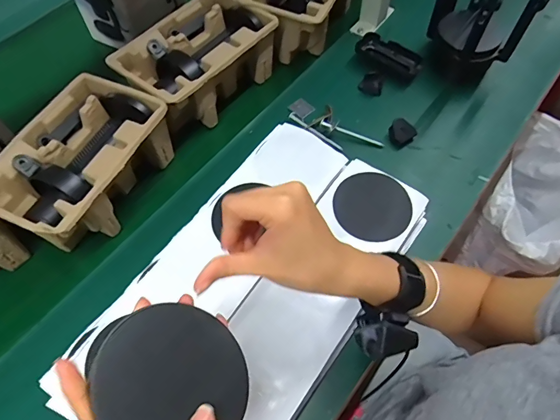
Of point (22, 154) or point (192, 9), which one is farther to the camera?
point (192, 9)

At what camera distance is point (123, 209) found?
58.5cm

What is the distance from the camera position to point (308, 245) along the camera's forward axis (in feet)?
0.956

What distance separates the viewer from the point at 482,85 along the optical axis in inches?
25.51

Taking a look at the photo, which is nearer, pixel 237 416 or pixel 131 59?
pixel 237 416

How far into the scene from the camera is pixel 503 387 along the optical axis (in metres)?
0.263

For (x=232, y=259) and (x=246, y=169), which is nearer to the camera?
(x=232, y=259)

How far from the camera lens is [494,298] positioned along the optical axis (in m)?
0.404

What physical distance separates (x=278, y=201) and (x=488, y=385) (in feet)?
0.624

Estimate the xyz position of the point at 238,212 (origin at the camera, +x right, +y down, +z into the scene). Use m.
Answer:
(-0.030, 0.002, 0.288)

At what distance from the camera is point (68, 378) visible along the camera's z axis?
0.760 ft

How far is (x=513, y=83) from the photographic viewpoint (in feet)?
2.084

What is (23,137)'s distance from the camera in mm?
510

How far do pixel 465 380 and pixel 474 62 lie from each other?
0.514 meters

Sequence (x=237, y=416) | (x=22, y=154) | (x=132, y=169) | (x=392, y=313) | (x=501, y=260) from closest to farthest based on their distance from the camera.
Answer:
(x=237, y=416) < (x=392, y=313) < (x=22, y=154) < (x=132, y=169) < (x=501, y=260)

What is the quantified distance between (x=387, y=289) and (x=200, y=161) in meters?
0.410

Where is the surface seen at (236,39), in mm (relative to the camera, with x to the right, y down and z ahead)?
(-62, -246, 580)

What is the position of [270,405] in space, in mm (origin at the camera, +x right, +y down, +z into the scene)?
(-9, 188, 385)

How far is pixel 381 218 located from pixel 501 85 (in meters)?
0.353

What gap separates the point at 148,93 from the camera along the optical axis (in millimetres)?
536

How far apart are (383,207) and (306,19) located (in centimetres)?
31.1

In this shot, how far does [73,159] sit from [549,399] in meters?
0.539

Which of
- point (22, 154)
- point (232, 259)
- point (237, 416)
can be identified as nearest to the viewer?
point (237, 416)
